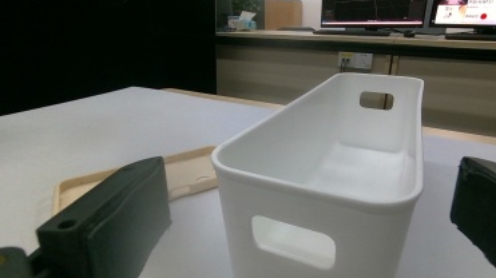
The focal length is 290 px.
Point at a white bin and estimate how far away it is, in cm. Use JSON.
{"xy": [320, 170], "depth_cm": 31.7}
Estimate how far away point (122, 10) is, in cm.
147.7
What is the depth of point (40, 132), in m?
0.43
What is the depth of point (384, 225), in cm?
10.9
